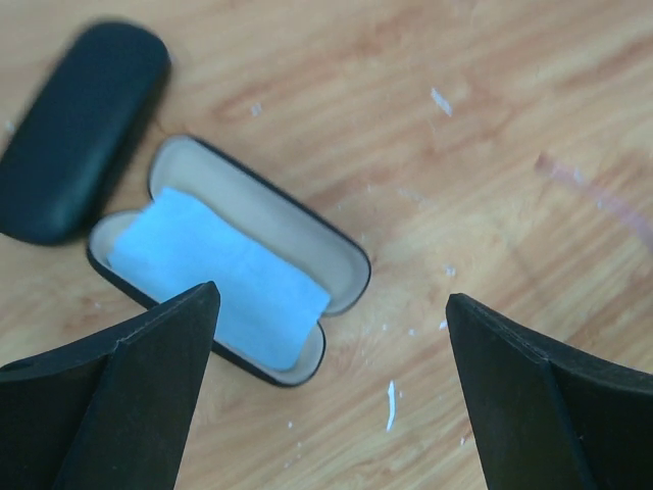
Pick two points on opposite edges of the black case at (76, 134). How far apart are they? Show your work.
Actual size ≈ 15.5 cm
Edges: (21, 239), (135, 25)
Size in pixels = sqrt((135 - 21)^2 + (239 - 25)^2) = 242 px
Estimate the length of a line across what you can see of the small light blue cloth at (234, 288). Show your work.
Actual size ≈ 13.5 cm
Edges: (133, 221), (306, 336)
Size in pixels = sqrt((306 - 133)^2 + (336 - 221)^2) = 208 px
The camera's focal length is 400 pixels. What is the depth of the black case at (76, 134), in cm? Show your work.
Distance from the camera = focal length * actual size / size in pixels = 400 * 15.5 / 242 = 25.6 cm
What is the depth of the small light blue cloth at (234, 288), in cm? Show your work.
Distance from the camera = focal length * actual size / size in pixels = 400 * 13.5 / 208 = 26.0 cm
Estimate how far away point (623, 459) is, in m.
0.06
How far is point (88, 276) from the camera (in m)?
0.26
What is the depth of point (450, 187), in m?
0.33
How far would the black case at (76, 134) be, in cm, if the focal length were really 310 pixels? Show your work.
Distance from the camera = focal length * actual size / size in pixels = 310 * 15.5 / 242 = 19.9 cm
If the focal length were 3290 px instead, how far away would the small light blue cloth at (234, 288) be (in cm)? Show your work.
Distance from the camera = focal length * actual size / size in pixels = 3290 * 13.5 / 208 = 213.5 cm
